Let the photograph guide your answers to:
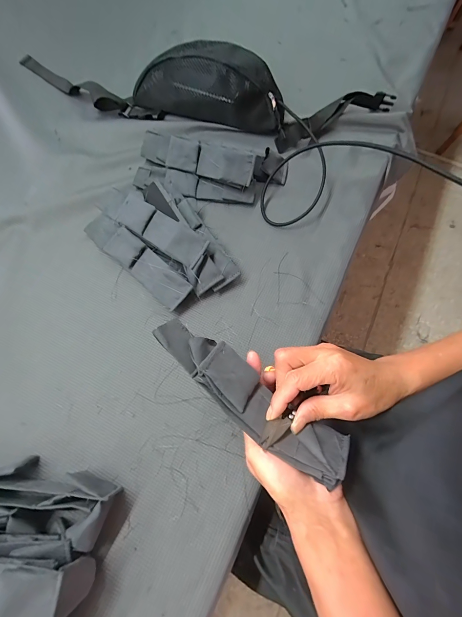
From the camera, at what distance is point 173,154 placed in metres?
0.479

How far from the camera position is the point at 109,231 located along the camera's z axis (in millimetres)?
432

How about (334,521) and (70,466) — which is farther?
(70,466)

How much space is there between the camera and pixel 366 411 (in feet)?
0.778

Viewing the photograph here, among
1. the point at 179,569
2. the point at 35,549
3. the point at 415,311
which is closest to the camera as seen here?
the point at 35,549

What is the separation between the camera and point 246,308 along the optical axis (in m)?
0.407

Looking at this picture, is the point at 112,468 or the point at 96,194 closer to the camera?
the point at 112,468

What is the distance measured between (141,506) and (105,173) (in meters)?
0.501

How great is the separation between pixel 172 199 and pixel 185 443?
344 millimetres

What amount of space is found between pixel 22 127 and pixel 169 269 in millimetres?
444

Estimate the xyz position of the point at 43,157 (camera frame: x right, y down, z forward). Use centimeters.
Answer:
(-33.2, -26.7, 50.2)

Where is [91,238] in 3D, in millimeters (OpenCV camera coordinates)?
(-217, -109, 440)

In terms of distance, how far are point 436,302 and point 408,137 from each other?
105.7 cm

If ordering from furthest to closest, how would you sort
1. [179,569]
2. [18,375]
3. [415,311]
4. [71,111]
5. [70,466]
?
[415,311]
[71,111]
[18,375]
[70,466]
[179,569]

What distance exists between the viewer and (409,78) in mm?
647

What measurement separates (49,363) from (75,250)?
17.2 centimetres

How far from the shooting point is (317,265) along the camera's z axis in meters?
0.436

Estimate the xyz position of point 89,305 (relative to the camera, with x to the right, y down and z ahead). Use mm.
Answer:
(-200, -4, 400)

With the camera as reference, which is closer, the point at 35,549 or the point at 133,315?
the point at 35,549

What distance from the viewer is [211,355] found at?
251 millimetres

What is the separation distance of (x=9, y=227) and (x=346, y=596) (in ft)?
1.919

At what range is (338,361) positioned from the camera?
9.21 inches

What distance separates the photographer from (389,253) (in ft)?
4.825
